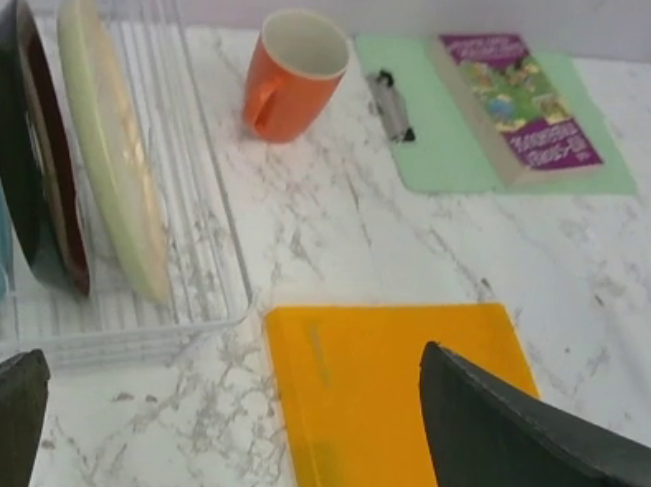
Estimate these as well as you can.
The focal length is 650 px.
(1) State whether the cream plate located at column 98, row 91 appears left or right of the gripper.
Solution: left
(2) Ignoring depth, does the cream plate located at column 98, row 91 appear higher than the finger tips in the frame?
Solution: yes
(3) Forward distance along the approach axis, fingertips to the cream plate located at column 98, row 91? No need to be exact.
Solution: approx. 8 in
